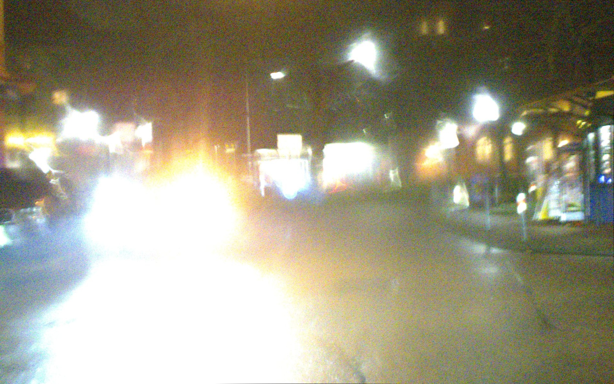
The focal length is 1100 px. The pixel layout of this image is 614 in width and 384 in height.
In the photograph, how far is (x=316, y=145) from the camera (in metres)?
46.6

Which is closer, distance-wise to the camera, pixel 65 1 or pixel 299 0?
pixel 65 1

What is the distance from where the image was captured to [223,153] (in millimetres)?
46580

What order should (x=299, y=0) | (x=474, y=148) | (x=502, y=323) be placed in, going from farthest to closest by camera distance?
(x=299, y=0) > (x=474, y=148) > (x=502, y=323)

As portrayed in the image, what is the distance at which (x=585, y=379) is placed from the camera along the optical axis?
7.79 m

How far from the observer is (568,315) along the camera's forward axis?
10915mm

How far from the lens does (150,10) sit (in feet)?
160

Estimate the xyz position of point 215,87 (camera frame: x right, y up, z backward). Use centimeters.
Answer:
(-417, 463, -5090)

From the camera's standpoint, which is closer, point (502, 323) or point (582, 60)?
point (502, 323)

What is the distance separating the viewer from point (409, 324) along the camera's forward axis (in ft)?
33.7

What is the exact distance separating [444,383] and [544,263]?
9012 millimetres

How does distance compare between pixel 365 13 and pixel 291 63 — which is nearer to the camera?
pixel 365 13

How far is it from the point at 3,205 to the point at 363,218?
28.2 metres

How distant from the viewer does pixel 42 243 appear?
19.8 m

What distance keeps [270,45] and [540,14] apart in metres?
18.1

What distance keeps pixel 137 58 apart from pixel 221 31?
16.8ft

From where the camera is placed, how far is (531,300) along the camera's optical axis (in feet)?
39.2

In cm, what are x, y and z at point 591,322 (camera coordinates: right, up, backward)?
(274, -127, -1048)

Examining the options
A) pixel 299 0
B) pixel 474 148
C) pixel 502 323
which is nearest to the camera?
pixel 502 323

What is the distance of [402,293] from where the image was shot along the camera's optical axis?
12566 millimetres

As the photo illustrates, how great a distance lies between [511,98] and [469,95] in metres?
1.43

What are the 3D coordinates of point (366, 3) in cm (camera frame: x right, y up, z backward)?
(267, 800, -4777)

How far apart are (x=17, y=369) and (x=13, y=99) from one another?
26.9 meters
